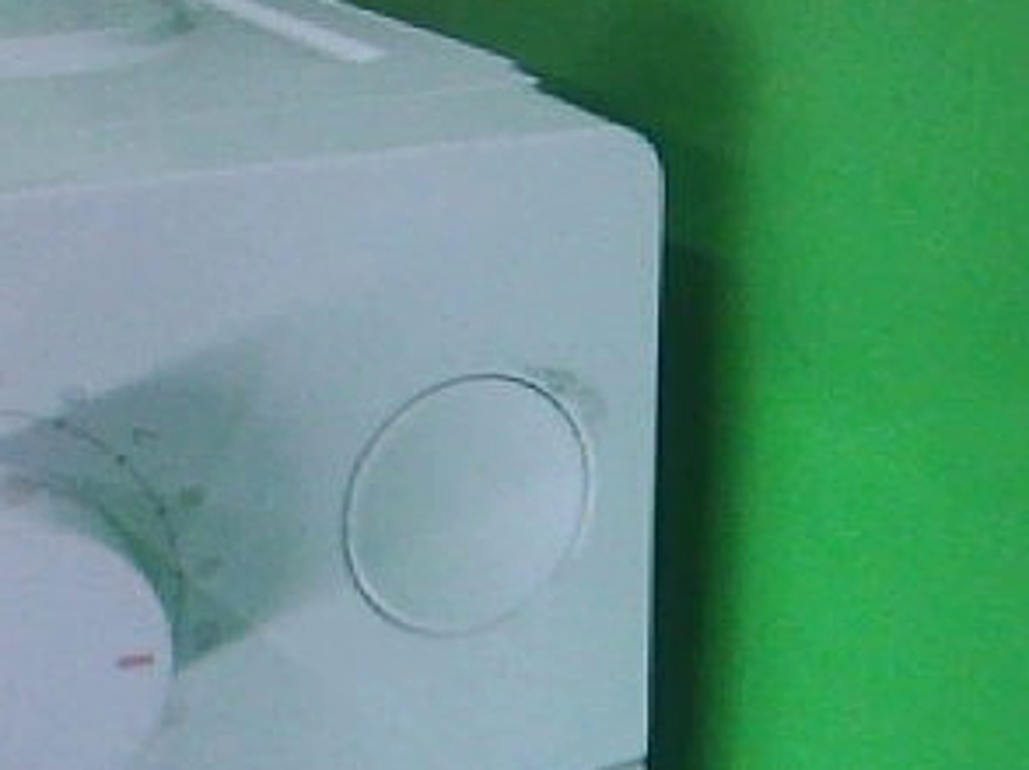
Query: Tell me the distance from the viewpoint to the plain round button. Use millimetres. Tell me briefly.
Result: Somewhere near 224 millimeters.
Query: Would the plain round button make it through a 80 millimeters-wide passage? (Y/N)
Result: Y
